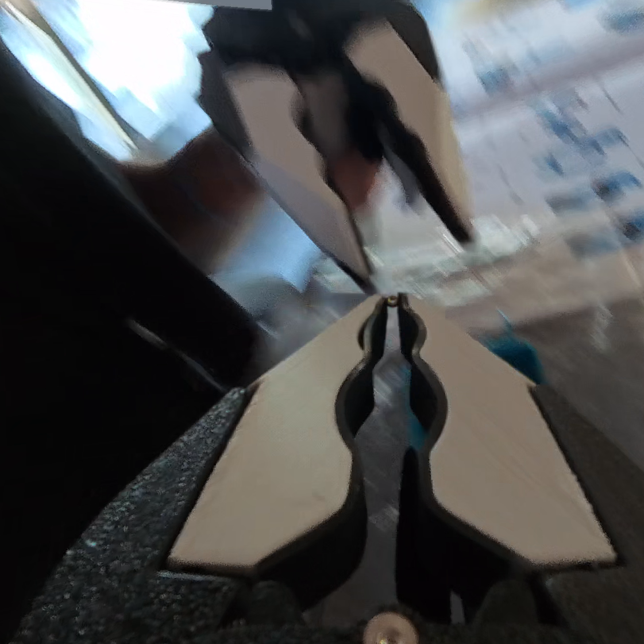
far object the spot at pixel [135, 73] vs the spot at pixel [532, 578]:
The spot at pixel [135, 73].
real distance the spot at pixel [167, 123] to the spot at pixel [277, 107]:
2.095m.
deeper object, the spot at pixel [277, 107] vs the spot at pixel [167, 123]:
The spot at pixel [167, 123].
farther target (the spot at pixel [198, 313], the spot at pixel [581, 313]):
The spot at pixel [198, 313].
